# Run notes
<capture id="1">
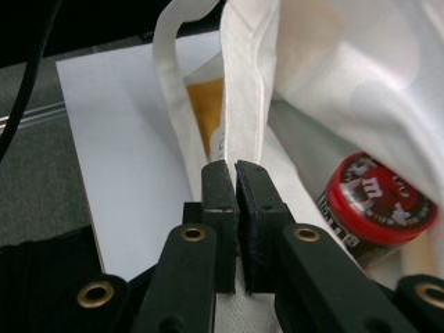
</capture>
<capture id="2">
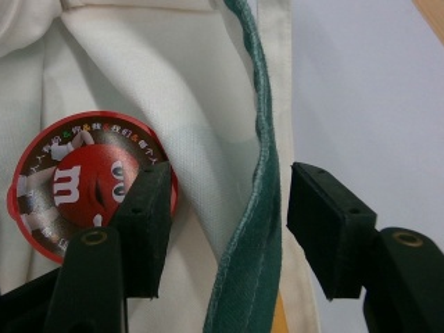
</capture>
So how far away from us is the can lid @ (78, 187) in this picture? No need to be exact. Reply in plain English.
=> Maybe 11 cm.
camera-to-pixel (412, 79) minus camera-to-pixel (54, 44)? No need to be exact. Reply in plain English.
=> 7 cm.
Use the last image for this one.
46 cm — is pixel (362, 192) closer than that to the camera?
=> Yes
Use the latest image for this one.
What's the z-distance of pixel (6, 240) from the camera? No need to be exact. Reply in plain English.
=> About 14 cm from the camera.
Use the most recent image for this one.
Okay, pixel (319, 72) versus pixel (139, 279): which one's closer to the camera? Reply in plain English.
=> Pixel (139, 279), I think.
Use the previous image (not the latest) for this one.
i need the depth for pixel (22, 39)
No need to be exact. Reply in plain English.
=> Depth: 100 cm.
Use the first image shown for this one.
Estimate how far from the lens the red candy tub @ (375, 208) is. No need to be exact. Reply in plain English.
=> 19 cm.
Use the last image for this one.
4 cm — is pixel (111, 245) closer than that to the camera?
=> No
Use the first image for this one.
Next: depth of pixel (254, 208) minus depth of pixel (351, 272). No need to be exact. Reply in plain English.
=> Approximately 2 cm.
